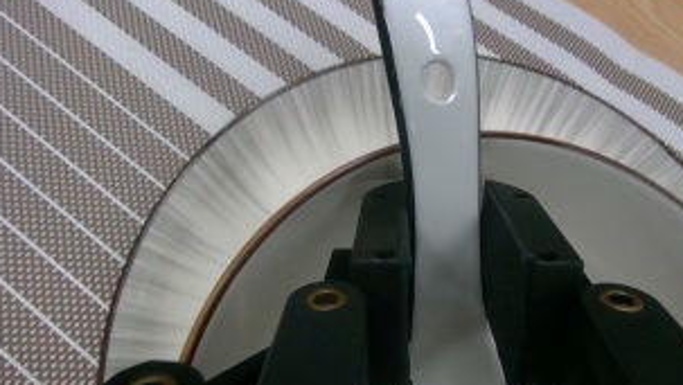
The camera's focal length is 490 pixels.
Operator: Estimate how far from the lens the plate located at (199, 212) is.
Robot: Its depth is about 14.0 cm.
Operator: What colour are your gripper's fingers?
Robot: Black
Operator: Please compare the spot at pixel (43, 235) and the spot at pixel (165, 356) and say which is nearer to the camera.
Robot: The spot at pixel (165, 356) is closer to the camera.
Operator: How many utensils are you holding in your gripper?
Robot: You are holding one utensil.
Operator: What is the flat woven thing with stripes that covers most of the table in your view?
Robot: A placemat or table cloth
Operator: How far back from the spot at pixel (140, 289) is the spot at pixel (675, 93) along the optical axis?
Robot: 6.8 cm behind.
